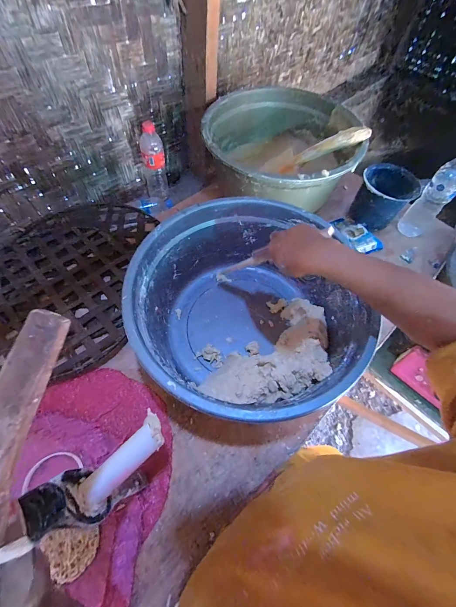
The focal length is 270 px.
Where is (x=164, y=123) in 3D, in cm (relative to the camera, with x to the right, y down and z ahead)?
(-19.5, -55.4, 81.5)

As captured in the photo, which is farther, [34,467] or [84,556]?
[34,467]

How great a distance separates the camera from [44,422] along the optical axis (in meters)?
0.475

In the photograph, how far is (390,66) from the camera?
1493 mm

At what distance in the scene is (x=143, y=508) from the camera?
429 millimetres

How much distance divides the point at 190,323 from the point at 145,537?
37.3cm

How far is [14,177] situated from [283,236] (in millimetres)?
671

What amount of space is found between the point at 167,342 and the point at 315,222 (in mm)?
387

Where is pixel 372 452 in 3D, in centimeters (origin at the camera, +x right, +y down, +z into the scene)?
(72.3, 74.7, 133.3)

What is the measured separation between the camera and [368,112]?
5.101ft

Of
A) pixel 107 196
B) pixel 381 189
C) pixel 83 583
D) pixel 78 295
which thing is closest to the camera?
pixel 83 583

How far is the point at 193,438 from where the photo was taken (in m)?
0.489

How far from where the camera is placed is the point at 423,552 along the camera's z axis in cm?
19.7

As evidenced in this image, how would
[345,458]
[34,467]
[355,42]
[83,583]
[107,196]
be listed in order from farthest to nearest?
[355,42] > [107,196] > [34,467] > [83,583] > [345,458]

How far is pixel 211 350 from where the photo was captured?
0.549m

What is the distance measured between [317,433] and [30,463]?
1.277 meters

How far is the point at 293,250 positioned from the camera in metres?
0.396

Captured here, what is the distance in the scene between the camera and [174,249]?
1.786 feet

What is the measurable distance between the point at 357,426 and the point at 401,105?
1951 millimetres

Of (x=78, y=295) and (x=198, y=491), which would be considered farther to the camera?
(x=78, y=295)

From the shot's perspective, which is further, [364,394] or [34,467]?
[364,394]

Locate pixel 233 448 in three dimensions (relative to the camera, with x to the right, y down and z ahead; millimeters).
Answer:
(9, 264, 483)

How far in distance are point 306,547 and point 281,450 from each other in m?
0.252
